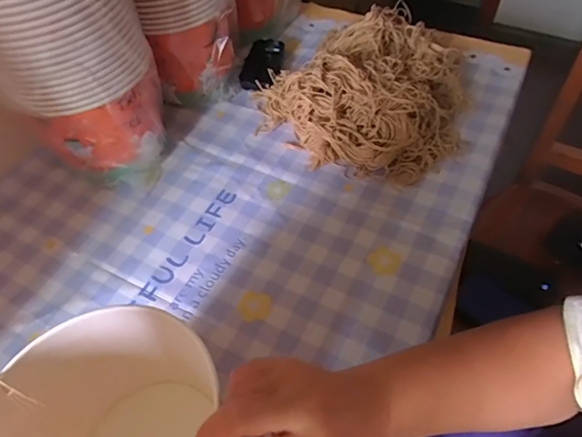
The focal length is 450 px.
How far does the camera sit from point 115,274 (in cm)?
51.4

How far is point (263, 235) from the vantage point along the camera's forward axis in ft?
1.744

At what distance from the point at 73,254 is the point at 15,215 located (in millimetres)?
116

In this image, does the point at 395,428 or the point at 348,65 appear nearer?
the point at 395,428

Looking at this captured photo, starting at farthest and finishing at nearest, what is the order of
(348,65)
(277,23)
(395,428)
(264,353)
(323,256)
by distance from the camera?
(277,23), (348,65), (323,256), (264,353), (395,428)

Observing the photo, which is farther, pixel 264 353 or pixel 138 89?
pixel 138 89

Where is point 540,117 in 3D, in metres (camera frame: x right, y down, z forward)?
(0.525, -0.213, 0.940)

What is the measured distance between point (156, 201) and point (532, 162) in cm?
77.6

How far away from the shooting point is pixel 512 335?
1.147 ft

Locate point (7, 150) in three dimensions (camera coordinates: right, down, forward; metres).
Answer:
(-0.376, -0.090, 0.595)

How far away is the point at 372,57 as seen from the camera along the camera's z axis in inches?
25.07

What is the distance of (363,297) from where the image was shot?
18.59 inches

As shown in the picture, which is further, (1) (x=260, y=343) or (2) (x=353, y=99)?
(2) (x=353, y=99)

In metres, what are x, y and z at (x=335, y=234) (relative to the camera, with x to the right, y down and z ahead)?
(0.052, 0.019, 0.527)

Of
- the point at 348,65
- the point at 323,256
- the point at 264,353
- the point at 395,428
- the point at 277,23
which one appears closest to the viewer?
the point at 395,428

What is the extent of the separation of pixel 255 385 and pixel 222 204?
32.2 centimetres

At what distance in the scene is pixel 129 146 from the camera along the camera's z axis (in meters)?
0.543

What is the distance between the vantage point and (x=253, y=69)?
73.4 cm

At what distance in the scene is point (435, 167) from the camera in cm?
57.1

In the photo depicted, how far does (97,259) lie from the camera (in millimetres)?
528

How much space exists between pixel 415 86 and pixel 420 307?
0.287 m

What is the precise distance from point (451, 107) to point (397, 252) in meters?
0.244

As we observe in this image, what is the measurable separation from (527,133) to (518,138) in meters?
0.021
